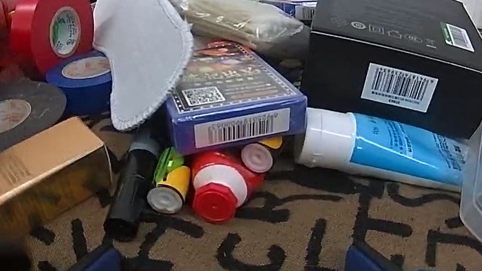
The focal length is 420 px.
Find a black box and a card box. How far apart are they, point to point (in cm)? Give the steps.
Black box: pixel (394, 53), depth ≈ 18.5 cm
Card box: pixel (236, 104), depth ≈ 17.1 cm
Difference in the image plane ≈ 7.9 cm
Depth difference = 18.5 - 17.1 = 1.4 cm
Total distance = √(difference in the image plane² + depth difference²) = √(7.9² + 1.4²) = 8.0 cm
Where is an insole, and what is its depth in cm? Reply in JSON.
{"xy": [139, 53], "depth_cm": 22.2}
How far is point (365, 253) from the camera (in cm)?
11.7
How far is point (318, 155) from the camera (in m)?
0.186
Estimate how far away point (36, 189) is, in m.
0.156
